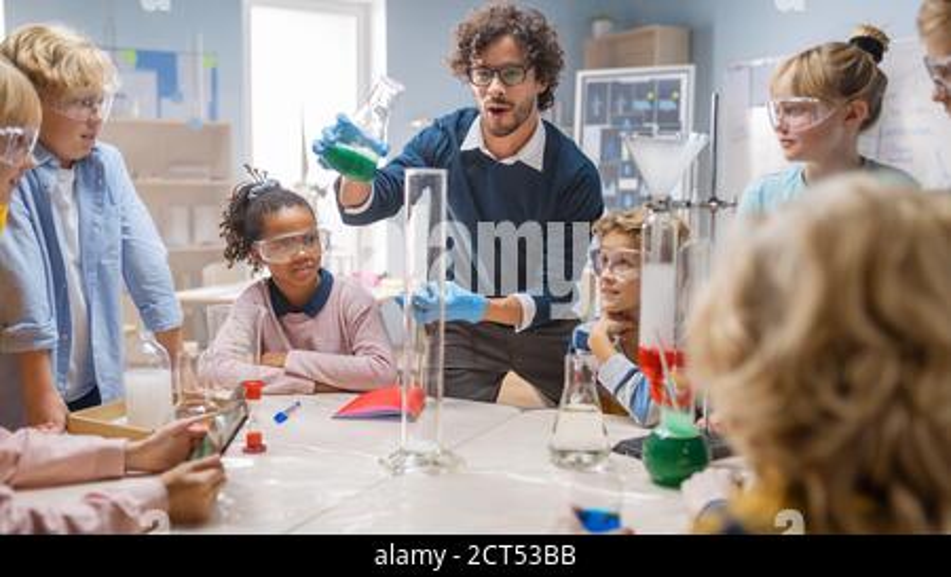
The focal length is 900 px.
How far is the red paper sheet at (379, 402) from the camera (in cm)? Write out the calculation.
Edges: (342, 405), (425, 404)
Physical span ~ 17.5 cm
Apparent span = sqrt((425 - 342)**2 + (405 - 404)**2) = 83 px
Distance from the camera = focal length * physical span / apparent span = 900 * 17.5 / 83 = 189.8 cm
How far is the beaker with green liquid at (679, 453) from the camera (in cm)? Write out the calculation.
Edges: (674, 408), (674, 488)
Physical span ~ 12.6 cm
Apparent span = 488 - 408 = 80 px
Distance from the camera = focal length * physical span / apparent span = 900 * 12.6 / 80 = 141.8 cm
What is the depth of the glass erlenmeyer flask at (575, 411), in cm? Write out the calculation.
Edges: (568, 353), (590, 468)
Physical span ~ 20.2 cm
Apparent span = sqrt((590 - 568)**2 + (468 - 353)**2) = 117 px
Distance from the camera = focal length * physical span / apparent span = 900 * 20.2 / 117 = 155.4 cm
